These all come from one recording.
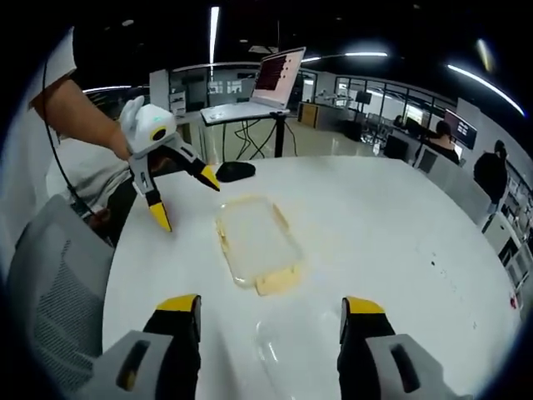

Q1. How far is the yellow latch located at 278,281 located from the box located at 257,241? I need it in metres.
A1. 0.078 metres

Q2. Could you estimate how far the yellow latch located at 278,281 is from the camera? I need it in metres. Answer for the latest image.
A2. 0.219 metres

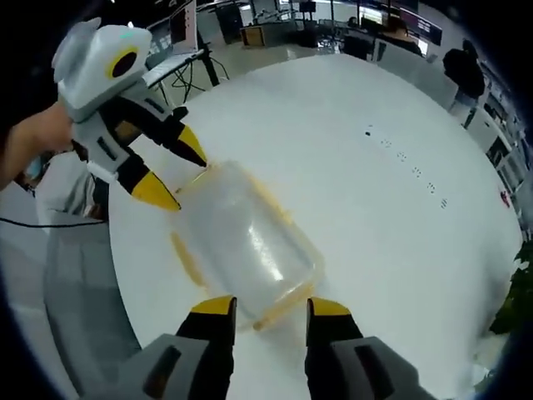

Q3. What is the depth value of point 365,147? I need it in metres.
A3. 0.277 metres

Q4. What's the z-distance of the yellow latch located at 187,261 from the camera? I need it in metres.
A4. 0.237 metres

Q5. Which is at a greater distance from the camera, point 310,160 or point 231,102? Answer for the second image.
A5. point 231,102

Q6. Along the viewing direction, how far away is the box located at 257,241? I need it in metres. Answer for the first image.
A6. 0.275 metres

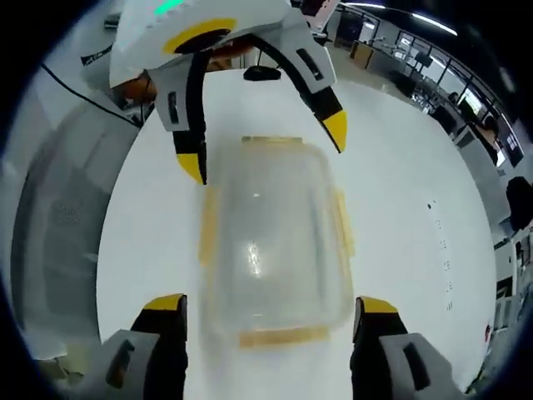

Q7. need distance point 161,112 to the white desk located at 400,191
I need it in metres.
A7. 0.349 metres

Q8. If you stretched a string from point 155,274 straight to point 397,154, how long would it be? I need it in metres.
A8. 0.476 metres

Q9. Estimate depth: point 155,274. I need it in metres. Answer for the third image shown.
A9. 0.172 metres

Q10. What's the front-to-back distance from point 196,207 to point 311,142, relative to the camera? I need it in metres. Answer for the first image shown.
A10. 2.940 metres

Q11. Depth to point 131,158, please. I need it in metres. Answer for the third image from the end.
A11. 0.202 metres

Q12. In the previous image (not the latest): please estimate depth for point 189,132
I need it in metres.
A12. 0.158 metres

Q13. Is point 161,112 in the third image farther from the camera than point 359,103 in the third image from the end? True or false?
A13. false

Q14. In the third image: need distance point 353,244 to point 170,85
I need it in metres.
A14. 0.249 metres

